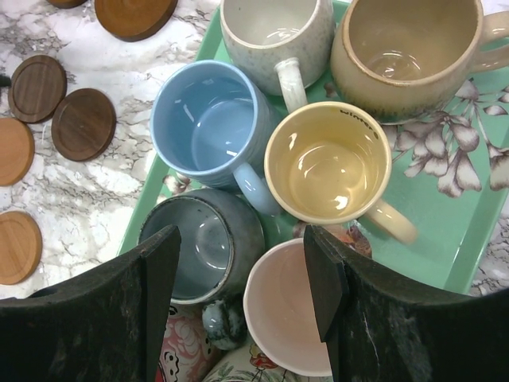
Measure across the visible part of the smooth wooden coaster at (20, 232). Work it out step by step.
Real span: about 8.3 cm
Endpoints: (21, 212), (21, 280)
Span in the image = 280 - 212 = 68 px
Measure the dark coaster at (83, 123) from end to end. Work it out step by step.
Real span: about 8.8 cm
Endpoints: (83, 89), (83, 161)
Span in the image = 161 - 89 = 72 px
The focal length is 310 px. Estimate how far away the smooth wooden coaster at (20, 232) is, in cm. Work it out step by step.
Distance from the camera = focal length * real span / span in the image = 310 * 8.3 / 68 = 37.8 cm
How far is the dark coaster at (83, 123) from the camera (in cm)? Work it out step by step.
Distance from the camera = focal length * real span / span in the image = 310 * 8.8 / 72 = 37.9 cm
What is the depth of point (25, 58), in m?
0.413
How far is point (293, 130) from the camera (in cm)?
22.4
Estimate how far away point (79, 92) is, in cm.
37.7
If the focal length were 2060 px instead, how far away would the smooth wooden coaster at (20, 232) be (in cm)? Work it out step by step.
Distance from the camera = focal length * real span / span in the image = 2060 * 8.3 / 68 = 251.4 cm
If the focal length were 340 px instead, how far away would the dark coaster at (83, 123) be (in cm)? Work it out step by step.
Distance from the camera = focal length * real span / span in the image = 340 * 8.8 / 72 = 41.6 cm
